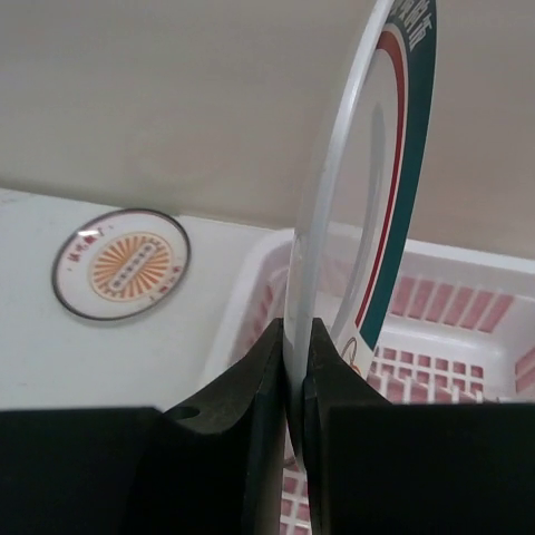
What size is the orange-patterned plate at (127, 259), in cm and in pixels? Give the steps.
True size ≈ 17.7 cm
Edge pixels: (56, 292), (186, 234)
Apparent size = √((186 − 56)² + (292 − 234)²) = 142 px
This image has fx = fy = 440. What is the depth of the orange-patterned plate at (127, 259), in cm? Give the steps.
Distance = focal length × true size / apparent size = 440 × 17.7 / 142 = 54.8 cm
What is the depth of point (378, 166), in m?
0.183
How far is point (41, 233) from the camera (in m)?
0.619
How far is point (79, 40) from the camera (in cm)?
43.5
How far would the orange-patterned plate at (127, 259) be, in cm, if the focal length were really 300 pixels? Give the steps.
Distance = focal length × true size / apparent size = 300 × 17.7 / 142 = 37.4 cm
